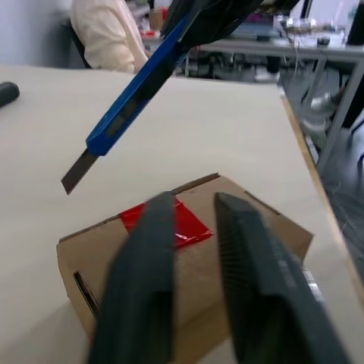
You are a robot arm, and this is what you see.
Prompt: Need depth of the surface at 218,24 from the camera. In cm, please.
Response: 14.3 cm

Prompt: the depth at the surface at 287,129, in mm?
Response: 487 mm

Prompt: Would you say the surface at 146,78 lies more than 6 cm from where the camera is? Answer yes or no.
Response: yes

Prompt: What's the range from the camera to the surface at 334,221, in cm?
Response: 30.4 cm

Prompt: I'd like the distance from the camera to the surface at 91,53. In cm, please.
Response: 93.4 cm

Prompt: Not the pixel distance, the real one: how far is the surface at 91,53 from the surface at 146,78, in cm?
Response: 92.2 cm

